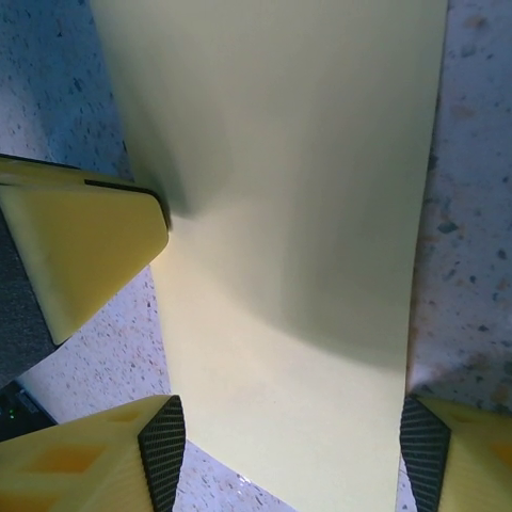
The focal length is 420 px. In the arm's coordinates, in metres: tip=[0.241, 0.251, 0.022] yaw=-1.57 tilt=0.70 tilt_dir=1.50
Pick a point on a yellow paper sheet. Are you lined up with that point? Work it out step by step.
Yellow paper sheet: at (277, 116)
Going straight down, the gripper lands at: (336, 377)
Error right in the image ~ -0.016 m
Error up in the image ~ 0.061 m
Image right, in the arm's axes = (cos(yaw), sin(yaw)) = (cos(-1.57), sin(-1.57)) = (0.001, -1.000)
Image up, in the arm's axes = (-sin(yaw), cos(yaw)) = (1.000, 0.001)
Move = error right * image right + error up * image up = -0.016 * (0.001, -1.000) + 0.061 * (1.000, 0.001) = (0.061, 0.016) m
Target = tip + move = (0.241, 0.251) + (0.061, 0.016) = (0.302, 0.267) m
Distance to move = sqrt(0.061**2 + 0.016**2) = 0.063 m
Lined up (within 0.02 m)? 0.063 >= 0.02, so no
